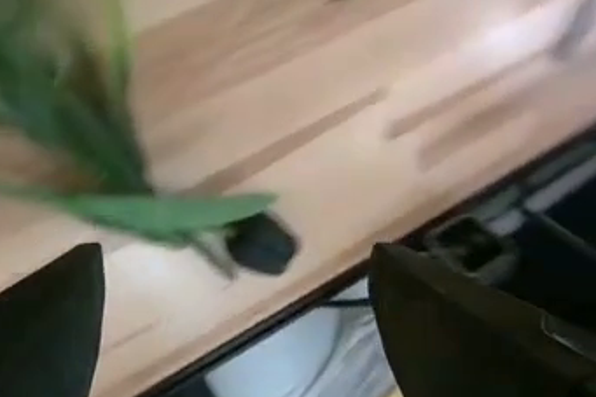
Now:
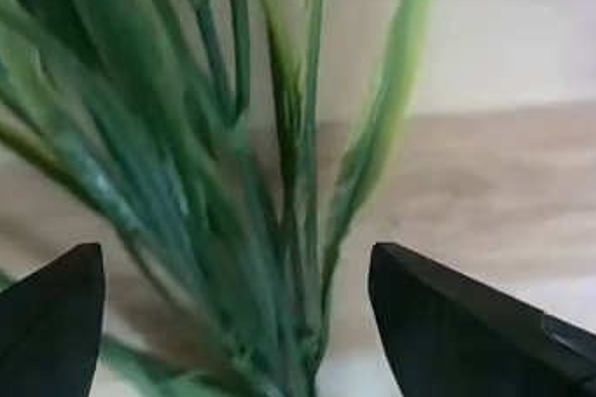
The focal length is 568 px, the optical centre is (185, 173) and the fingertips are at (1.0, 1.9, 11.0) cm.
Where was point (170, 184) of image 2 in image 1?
[35, 107]
